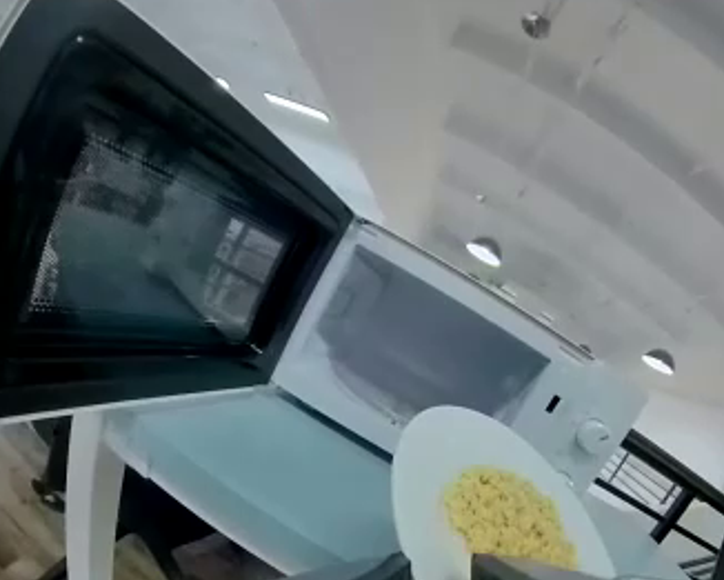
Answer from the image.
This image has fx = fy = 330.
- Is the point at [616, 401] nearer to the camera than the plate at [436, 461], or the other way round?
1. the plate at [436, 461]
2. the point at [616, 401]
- 1
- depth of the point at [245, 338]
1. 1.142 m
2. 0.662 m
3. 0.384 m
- 3
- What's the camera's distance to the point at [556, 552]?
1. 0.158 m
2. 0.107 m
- 2
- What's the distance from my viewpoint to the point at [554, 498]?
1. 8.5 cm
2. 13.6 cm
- 2
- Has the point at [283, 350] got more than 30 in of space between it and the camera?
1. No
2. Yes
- 1
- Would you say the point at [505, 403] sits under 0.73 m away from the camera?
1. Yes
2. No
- 1
